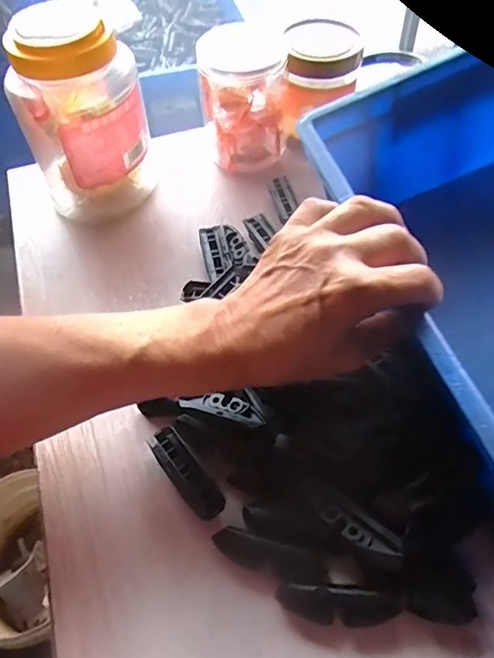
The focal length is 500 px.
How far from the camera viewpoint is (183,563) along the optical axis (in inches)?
12.66

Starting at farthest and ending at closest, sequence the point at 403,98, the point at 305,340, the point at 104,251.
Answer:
the point at 104,251 > the point at 403,98 > the point at 305,340

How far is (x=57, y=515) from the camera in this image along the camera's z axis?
1.136 feet

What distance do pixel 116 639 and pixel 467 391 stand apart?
0.817 feet

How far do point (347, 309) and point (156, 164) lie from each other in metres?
0.359

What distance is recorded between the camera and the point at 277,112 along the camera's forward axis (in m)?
0.522

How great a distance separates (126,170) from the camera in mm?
488

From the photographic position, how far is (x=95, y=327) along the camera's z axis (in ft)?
0.989

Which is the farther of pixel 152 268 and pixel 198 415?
pixel 152 268

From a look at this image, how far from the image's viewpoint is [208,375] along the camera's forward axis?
11.68 inches

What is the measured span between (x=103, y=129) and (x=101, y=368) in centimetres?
24.9

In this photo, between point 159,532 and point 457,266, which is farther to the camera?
point 457,266

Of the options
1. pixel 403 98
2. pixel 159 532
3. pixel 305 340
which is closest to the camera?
pixel 305 340

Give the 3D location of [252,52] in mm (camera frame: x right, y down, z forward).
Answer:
(5, -274, 499)

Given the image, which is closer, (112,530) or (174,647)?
(174,647)

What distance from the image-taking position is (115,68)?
437 mm

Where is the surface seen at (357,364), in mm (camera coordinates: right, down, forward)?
(67, 22, 308)

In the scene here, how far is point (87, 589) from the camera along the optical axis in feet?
1.045

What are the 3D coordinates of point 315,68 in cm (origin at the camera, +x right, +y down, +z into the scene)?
(6.8, -25.8, 49.9)

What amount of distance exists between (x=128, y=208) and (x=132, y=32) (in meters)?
0.930

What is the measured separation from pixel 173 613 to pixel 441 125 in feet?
1.379

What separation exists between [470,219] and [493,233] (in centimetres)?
2.5

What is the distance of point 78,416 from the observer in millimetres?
321
